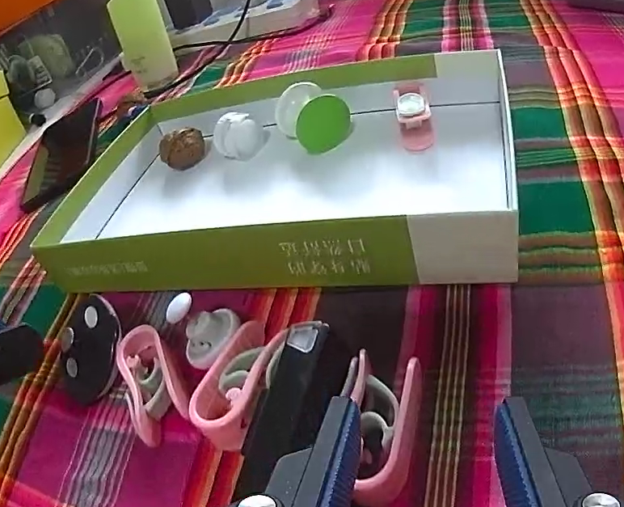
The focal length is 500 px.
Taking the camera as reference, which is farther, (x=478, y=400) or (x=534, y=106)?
(x=534, y=106)

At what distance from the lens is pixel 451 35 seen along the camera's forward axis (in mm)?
374

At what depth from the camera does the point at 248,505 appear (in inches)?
3.12

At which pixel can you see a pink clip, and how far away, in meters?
(411,119), 0.242 meters

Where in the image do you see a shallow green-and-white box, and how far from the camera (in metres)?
(281, 262), 0.198 metres

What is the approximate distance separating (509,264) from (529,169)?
0.078 m

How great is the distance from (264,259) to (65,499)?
5.17 inches

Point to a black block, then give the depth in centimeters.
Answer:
(297, 392), 14.3 centimeters

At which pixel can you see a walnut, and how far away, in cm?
[180,148], 30.5 cm

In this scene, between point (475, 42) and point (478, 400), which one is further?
point (475, 42)

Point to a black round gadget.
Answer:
(91,348)

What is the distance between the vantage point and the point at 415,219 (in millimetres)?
166

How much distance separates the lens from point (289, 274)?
0.202 meters

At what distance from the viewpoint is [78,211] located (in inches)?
10.91

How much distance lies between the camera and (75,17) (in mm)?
616

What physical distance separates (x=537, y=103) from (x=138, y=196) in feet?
0.839

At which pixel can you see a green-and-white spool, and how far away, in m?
[316,122], 0.269 m

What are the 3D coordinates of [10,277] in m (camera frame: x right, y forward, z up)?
(-0.218, 0.309, -0.012)

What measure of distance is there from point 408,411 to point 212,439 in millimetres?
67

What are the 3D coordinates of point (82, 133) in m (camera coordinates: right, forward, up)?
(-0.223, 0.429, 0.114)

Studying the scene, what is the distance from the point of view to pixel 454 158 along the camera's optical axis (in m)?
0.242

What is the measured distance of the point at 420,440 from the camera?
0.479 feet
